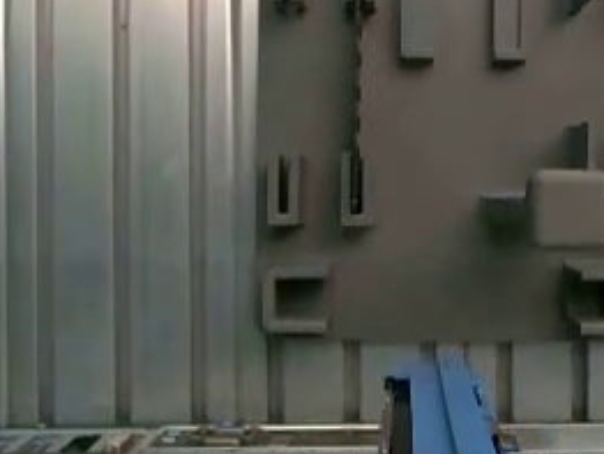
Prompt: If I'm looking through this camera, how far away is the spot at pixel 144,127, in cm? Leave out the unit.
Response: 47.9

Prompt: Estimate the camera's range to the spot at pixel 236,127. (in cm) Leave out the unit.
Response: 47.5

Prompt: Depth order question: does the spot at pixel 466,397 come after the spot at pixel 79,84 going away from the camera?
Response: no

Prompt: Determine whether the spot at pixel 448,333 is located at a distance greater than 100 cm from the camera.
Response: no

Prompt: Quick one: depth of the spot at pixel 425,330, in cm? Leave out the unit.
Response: 46.6

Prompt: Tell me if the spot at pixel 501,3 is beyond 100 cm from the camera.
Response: no

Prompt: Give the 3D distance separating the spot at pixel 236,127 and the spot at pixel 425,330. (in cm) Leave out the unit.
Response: 14.2

